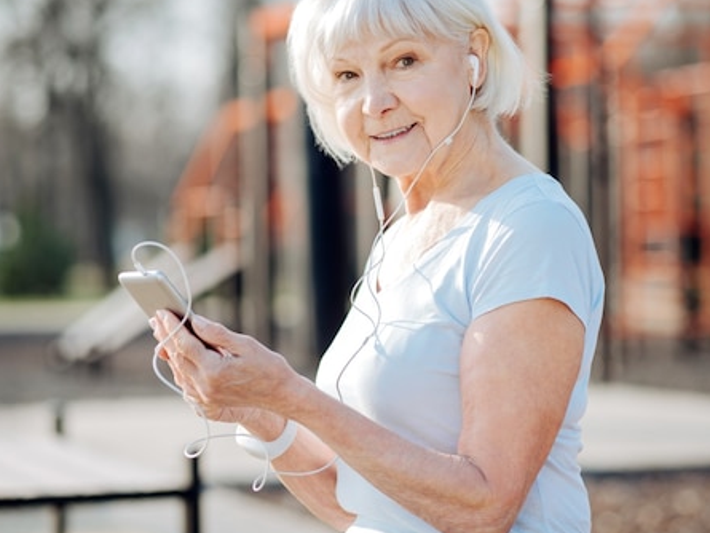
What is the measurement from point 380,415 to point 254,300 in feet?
40.4

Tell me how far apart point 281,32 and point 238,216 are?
3874 mm

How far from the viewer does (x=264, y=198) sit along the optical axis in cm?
1416

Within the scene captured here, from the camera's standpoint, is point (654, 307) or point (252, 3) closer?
point (654, 307)

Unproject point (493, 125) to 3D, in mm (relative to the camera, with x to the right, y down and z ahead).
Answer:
(202, -206, 2335)

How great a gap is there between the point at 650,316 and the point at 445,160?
51.2ft

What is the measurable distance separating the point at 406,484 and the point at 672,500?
209 inches

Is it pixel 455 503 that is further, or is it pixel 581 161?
pixel 581 161

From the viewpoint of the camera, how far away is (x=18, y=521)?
6.91 metres

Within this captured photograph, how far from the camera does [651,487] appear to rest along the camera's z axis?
7.44 m

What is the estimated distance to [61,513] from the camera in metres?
5.42

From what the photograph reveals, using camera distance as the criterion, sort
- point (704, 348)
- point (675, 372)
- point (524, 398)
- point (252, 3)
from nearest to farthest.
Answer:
1. point (524, 398)
2. point (675, 372)
3. point (704, 348)
4. point (252, 3)

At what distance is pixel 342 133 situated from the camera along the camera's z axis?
2.41m

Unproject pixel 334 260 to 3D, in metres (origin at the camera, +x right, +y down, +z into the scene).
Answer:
(-0.17, -0.05, 13.38)

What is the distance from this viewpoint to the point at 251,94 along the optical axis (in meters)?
14.2

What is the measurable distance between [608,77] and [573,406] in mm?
11838

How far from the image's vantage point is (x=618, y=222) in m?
15.2

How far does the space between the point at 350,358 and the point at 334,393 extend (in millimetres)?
71

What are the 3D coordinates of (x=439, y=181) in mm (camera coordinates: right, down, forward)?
(123, -124, 2331)

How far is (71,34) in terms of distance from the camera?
110 feet

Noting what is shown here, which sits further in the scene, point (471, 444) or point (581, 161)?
point (581, 161)

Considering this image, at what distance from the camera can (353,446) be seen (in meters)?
2.02

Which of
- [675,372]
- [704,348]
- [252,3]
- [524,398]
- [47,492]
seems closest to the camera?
[524,398]
